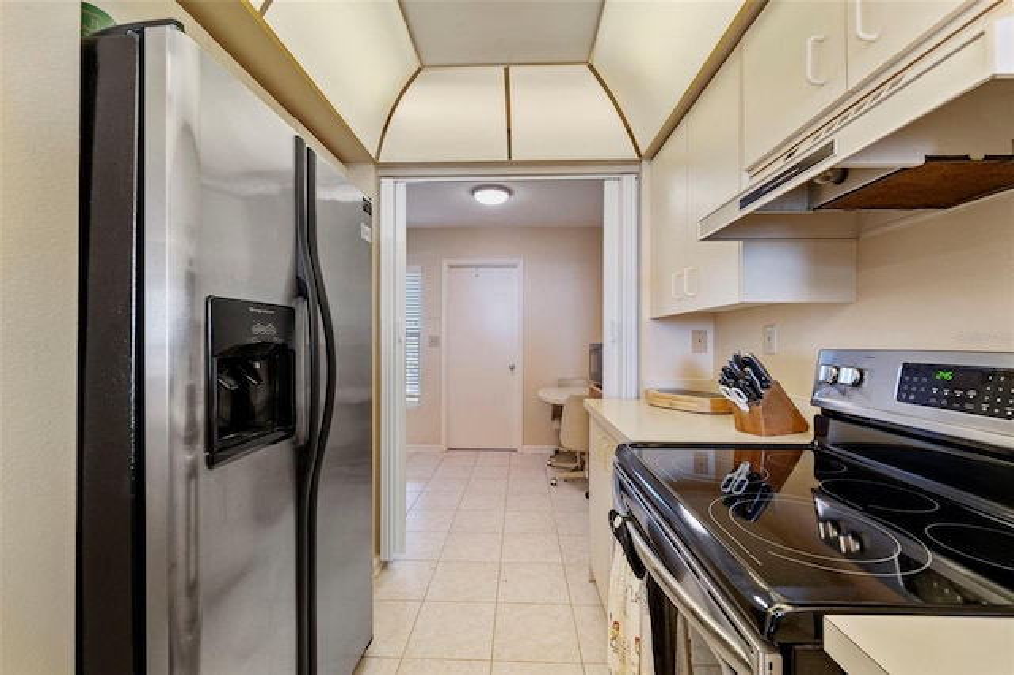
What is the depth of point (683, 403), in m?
1.766
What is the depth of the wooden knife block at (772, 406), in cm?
133.5
